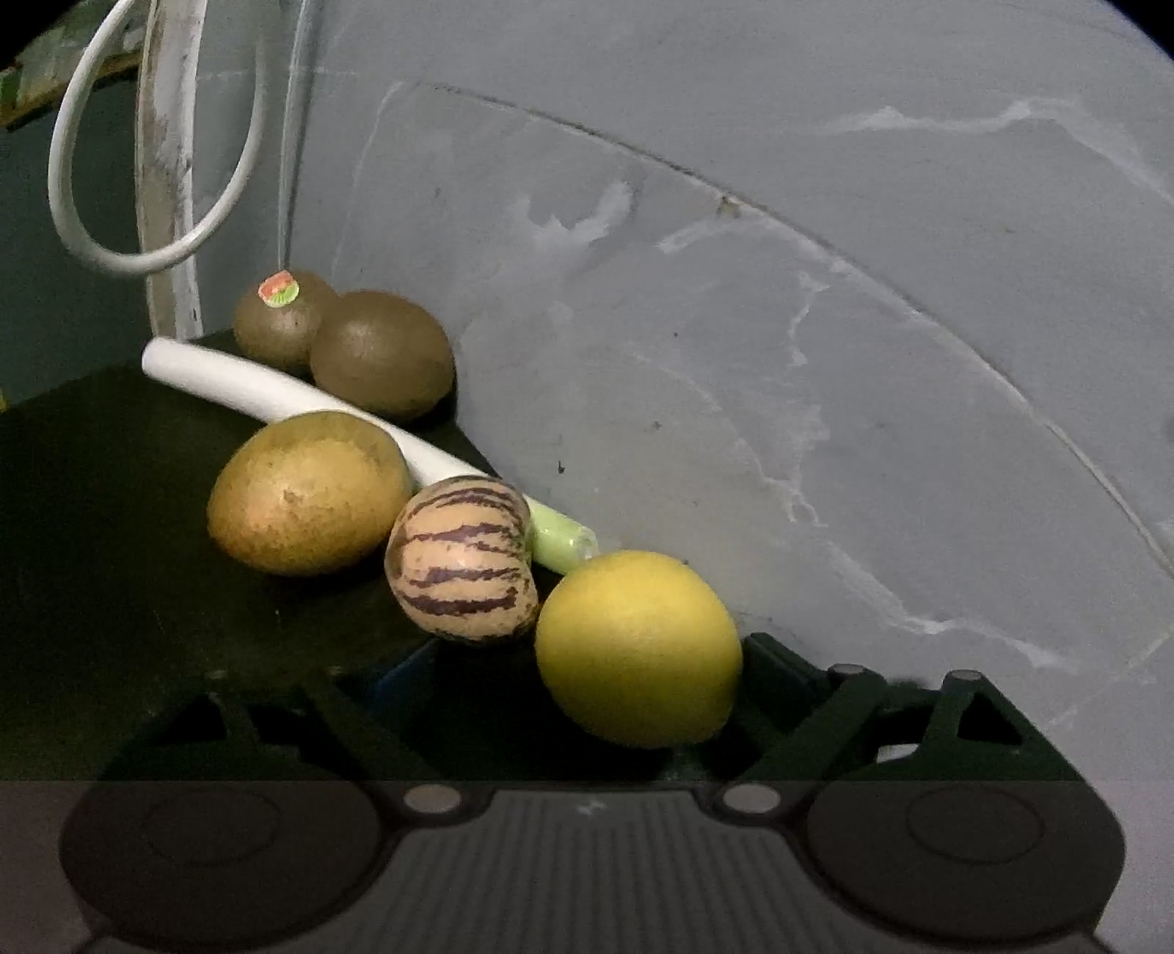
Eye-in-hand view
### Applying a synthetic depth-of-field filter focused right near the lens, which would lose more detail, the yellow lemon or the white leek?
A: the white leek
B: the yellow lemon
A: the white leek

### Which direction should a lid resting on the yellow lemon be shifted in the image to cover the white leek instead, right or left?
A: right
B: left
B: left

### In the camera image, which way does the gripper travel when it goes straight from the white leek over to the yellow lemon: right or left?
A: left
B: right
B: right

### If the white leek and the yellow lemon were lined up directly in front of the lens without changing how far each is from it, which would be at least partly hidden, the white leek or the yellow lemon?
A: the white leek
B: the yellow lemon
A: the white leek

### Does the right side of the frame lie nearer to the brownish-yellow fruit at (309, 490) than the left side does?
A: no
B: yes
A: no

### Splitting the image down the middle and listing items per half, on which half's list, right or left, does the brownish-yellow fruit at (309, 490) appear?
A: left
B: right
A: left

